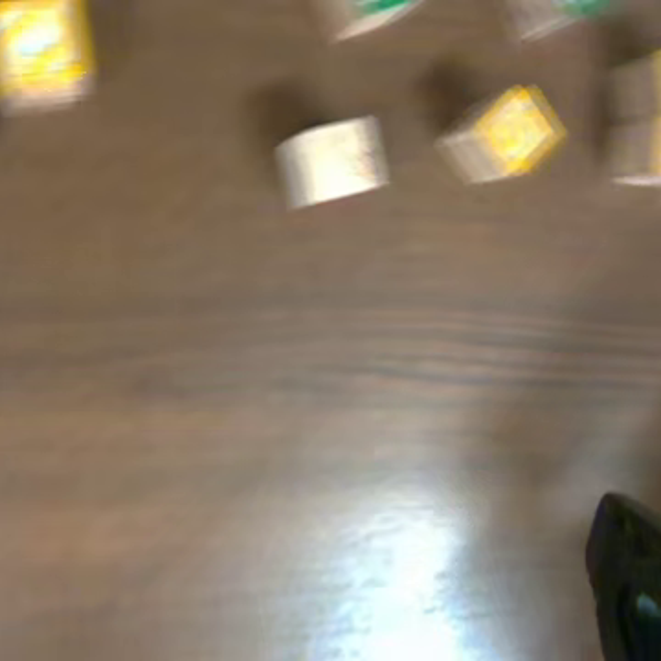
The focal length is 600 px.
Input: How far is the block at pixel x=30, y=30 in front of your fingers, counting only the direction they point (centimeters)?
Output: 17.8
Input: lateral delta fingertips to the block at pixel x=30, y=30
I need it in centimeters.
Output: left: 8.5
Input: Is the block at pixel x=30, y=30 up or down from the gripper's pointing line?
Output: up
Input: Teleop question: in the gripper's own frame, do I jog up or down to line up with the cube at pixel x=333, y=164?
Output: up
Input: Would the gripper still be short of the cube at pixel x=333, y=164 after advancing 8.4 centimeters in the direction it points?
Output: yes
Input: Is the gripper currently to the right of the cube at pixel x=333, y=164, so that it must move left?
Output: no
